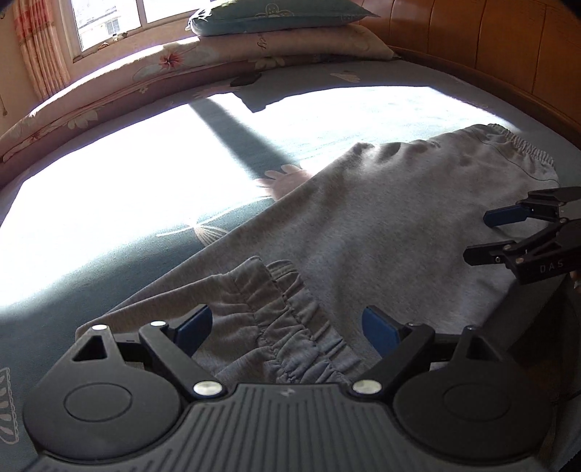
Prompt: Could you estimate how far the spot at pixel column 493, row 350 is from the camera?
Response: Approximately 66 millimetres.

Prompt: How far is the spot at pixel column 126, row 197 located from the spot at pixel column 338, row 295?
Response: roughly 331 millimetres

Prompt: Camera-to-spot at pixel column 220, row 337 range?
Response: That's 193 millimetres.

Prompt: Compute the depth of the spot at pixel column 338, row 295 in camera coordinates.
Response: 216 millimetres, roughly.

Prompt: How far does the spot at pixel column 403, row 226 lie from the point of view of this shot?
Response: 254 millimetres, roughly.

Prompt: Estimate the camera's range to the spot at pixel column 291, row 81.
Response: The spot at pixel column 291, row 81 sits about 676 millimetres away.

Prompt: From where this photo was taken, how far away is the spot at pixel column 250, row 173?
Response: About 356 millimetres from the camera.

